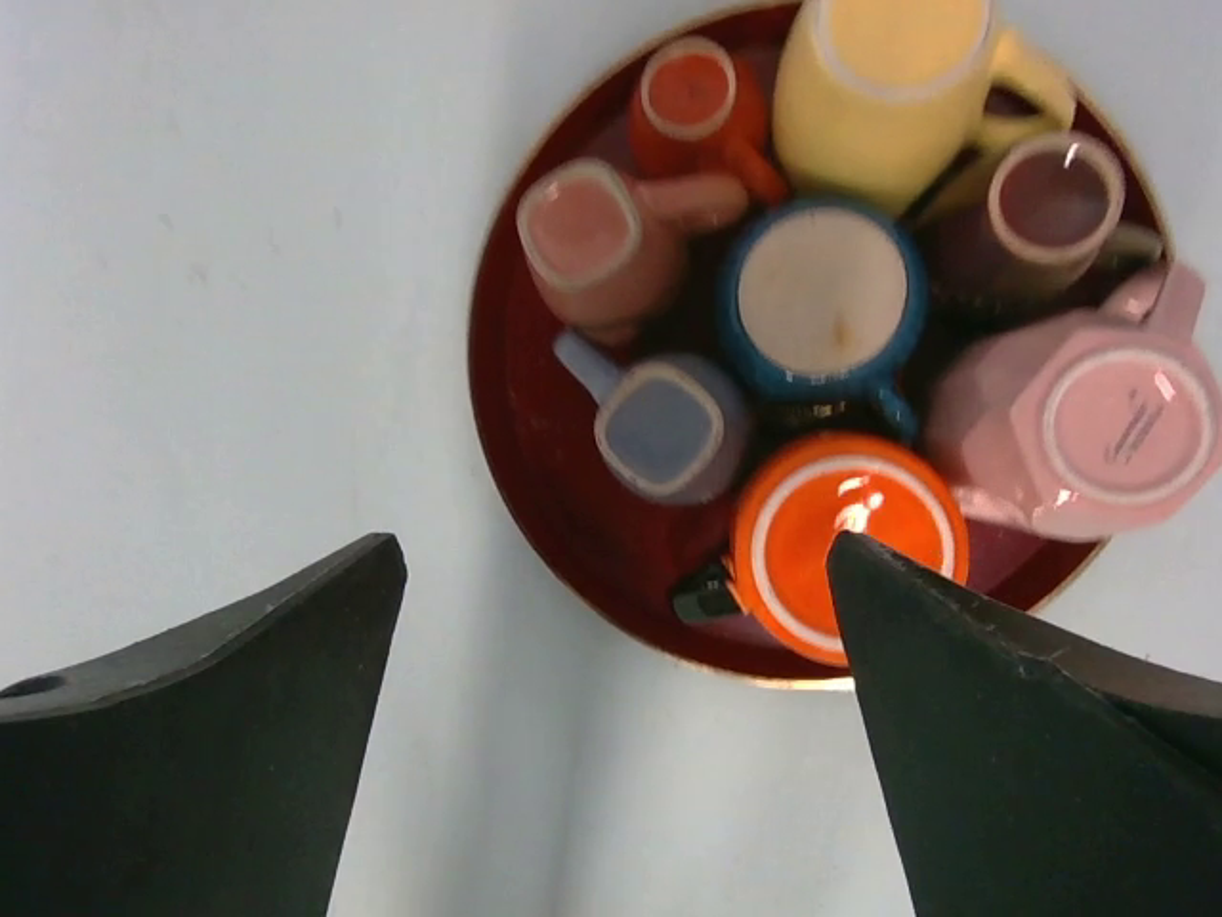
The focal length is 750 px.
Prompt: Measuring in pixels up from the bottom edge of the photo, is the orange mug at [697, 115] at a greater height than the adjacent blue patterned cup at [825, 287]?
Response: yes

Prompt: With y measured upward from the image's bottom edge, which of the orange mug at [697, 115] or the adjacent blue patterned cup at [825, 287] comes first when sorting by y ascending?
Response: the adjacent blue patterned cup

